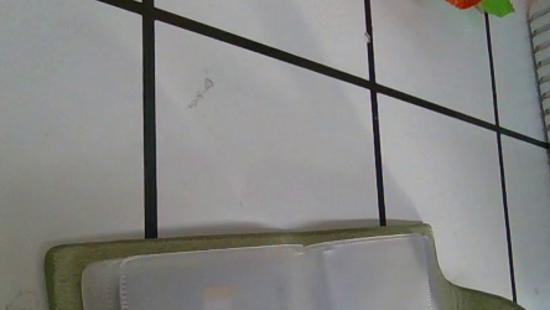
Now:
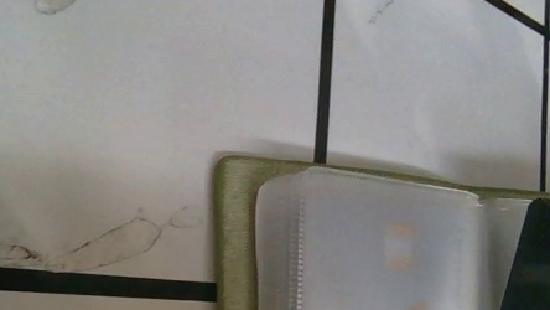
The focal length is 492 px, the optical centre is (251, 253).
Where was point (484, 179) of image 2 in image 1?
[322, 221]
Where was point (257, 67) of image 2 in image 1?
[80, 163]
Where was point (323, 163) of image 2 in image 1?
[153, 237]
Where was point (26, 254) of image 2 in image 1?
out of view
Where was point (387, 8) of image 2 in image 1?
[207, 91]
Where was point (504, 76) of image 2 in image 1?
[333, 130]
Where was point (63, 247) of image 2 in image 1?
out of view
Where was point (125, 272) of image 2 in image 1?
out of view
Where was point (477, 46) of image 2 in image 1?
[303, 109]
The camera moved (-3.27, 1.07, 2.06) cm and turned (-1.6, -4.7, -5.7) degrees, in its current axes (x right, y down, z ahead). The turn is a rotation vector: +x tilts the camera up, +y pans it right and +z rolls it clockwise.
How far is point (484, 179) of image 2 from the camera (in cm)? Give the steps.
Same point in image 1: (322, 221)
Lens distortion: small
With the camera's turn undone = (322, 221) rotated by (1.6, 4.7, 5.7) degrees = (368, 216)
Disparity in x = 368 - 484 = -116 px
Pixels from centre = 368 - 251 = 117 px
Depth = (focal length * move right - pixels from centre * move ahead) / disparity = (492 * (-3.27) - 117 * 2.06) / (-116) = (-1608.84 - 241.02) / (-116) = -1849.86 / (-116) = 15.9 cm
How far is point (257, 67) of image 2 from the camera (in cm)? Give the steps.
Same point in image 1: (80, 163)
Lens distortion: small
With the camera's turn undone = (80, 163) rotated by (1.6, 4.7, 5.7) degrees = (133, 137)
Disparity in x = 133 - 257 = -124 px
Pixels from centre = 133 - 251 = -118 px
Depth = (focal length * move right - pixels from centre * move ahead) / disparity = (492 * (-3.27) - (-118) * 2.06) / (-124) = (-1608.84 - (-243.08)) / (-124) = -1365.76 / (-124) = 11.0 cm
